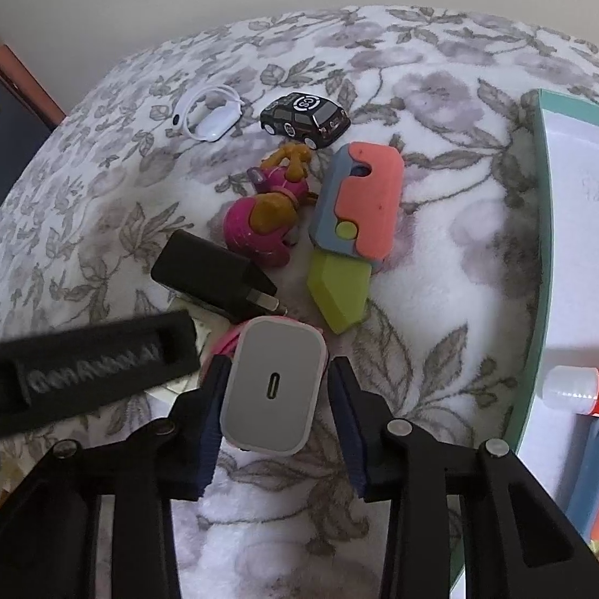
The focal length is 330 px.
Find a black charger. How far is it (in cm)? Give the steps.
Pixel: (211, 277)
Edges: (207, 309), (237, 254)
Size in pixels = sqrt((237 - 207)**2 + (309 - 254)**2) = 63 px
Physical size ~ 2.8 cm
Distance = focal length * physical size / size in pixels = 330 * 2.8 / 63 = 14.7 cm
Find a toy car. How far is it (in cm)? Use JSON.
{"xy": [305, 113], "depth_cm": 19.6}
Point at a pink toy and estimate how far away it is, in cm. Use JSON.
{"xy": [264, 215], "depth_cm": 15.7}
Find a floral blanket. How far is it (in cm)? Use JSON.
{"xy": [433, 74], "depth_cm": 20.5}
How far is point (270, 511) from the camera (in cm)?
12.6
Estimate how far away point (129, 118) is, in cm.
37.5
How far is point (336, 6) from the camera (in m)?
0.328
